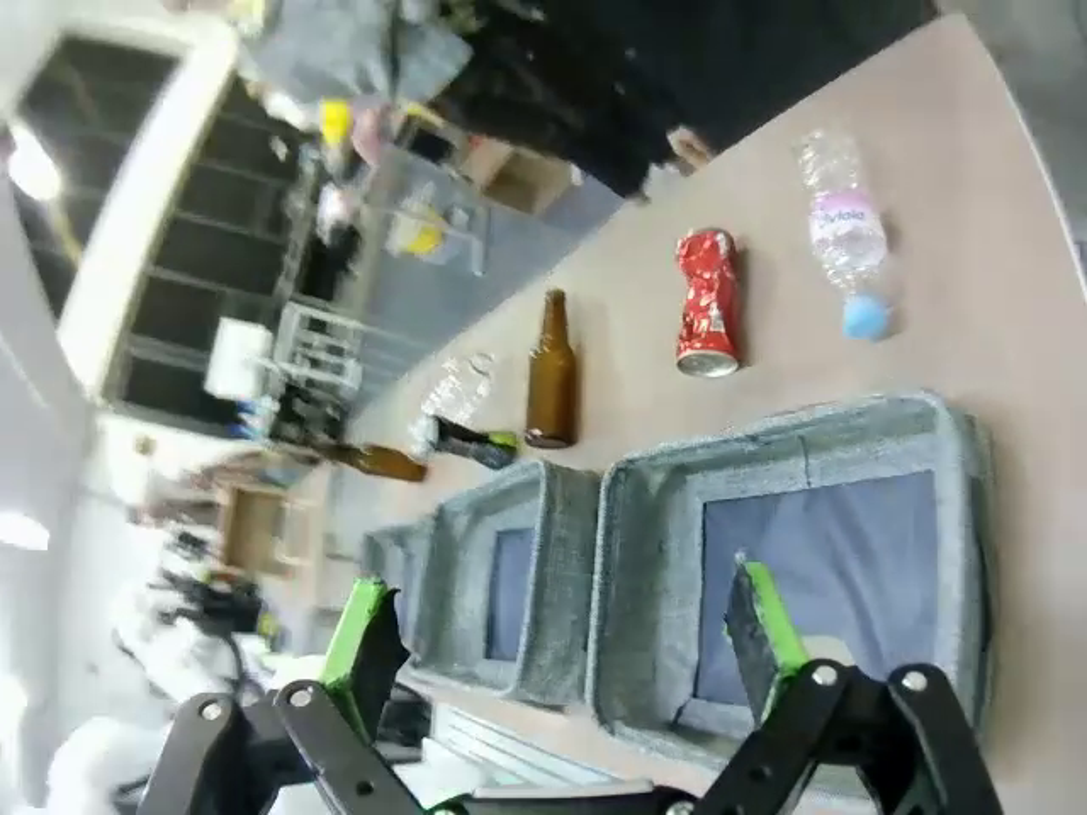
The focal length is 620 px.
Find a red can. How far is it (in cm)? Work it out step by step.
Pixel: (707, 250)
Edges: (708, 228), (708, 376)
Size in the image = 376 − 228 = 148 px
Actual size ≈ 12.9 cm
Depth = focal length × actual size / size in the image = 620 × 12.9 / 148 = 54.0 cm
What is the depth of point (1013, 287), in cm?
30.0
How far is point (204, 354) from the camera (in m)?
4.638
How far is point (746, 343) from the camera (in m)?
0.499
